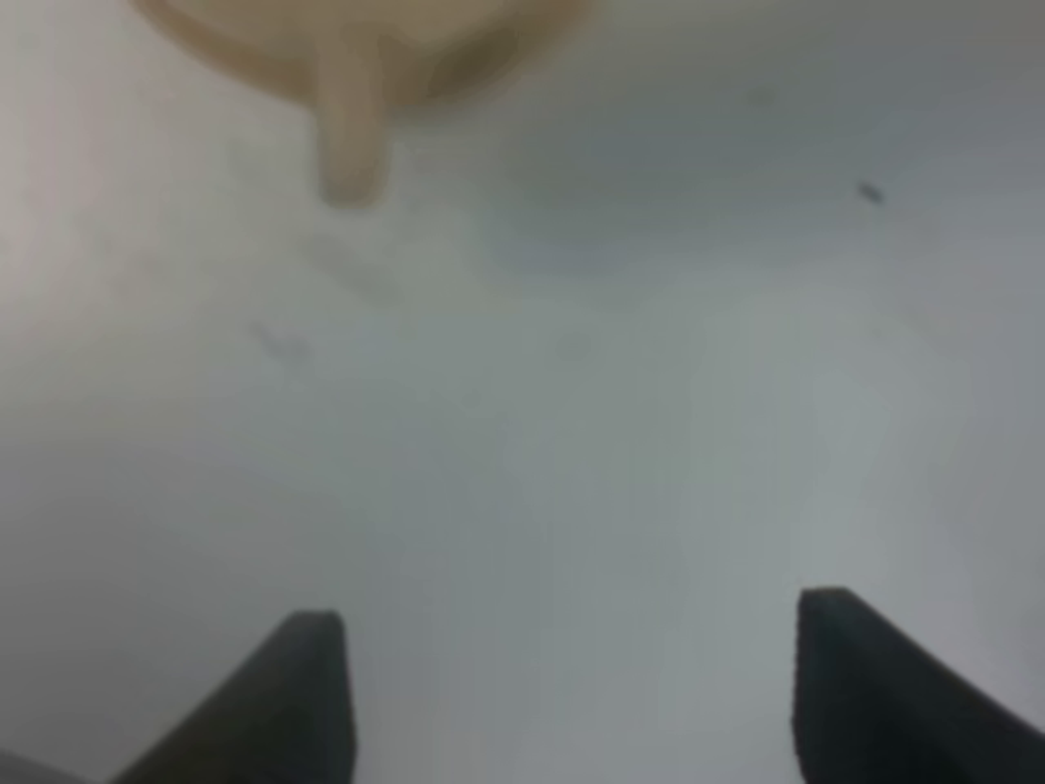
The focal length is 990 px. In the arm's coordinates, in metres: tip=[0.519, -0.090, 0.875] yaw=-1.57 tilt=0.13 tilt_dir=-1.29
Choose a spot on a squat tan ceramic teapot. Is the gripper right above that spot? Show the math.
Squat tan ceramic teapot: at (356, 57)
Spot straight below the gripper: (458, 341)
Error right in the picture ≈ -0.020 m
Error up in the picture ≈ 0.061 m
Picture right, in the arm's axes = (cos(yaw), sin(yaw)) = (cos(-1.57), sin(-1.57)) = (0.001, -1.000)
Picture up, in the arm's axes = (-sin(yaw), cos(yaw)) = (1.000, 0.001)
Move = error right × picture right + error up × picture up = -0.020 × (0.001, -1.000) + 0.061 × (1.000, 0.001) = (0.061, 0.020) m
New position = tip + move = (0.519, -0.090) + (0.061, 0.020) = (0.580, -0.070) m
Distance to move = √(0.061² + 0.020²) = 0.064 m
Lined up (within 0.02 m)? 0.064 ≥ 0.02, so no
